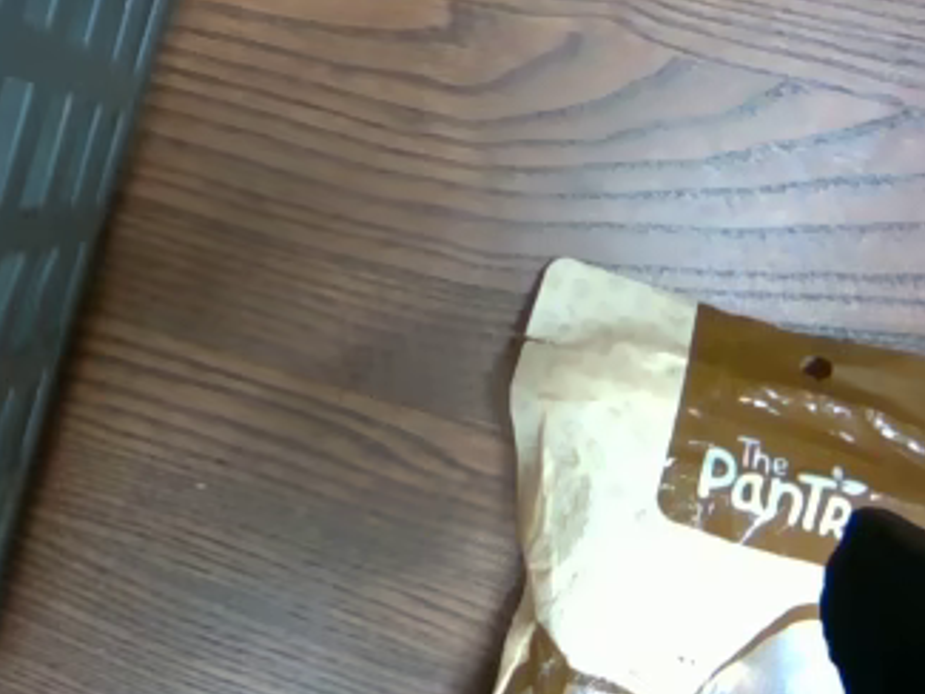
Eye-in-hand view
Which way is the tan snack bag at (789, 487) from the gripper, left or right? Tell me briefly. -> right
What is the distance between the camera and the tan snack bag at (789, 487) (cm)? Tell me briefly. -> I'd estimate 23.2 cm.
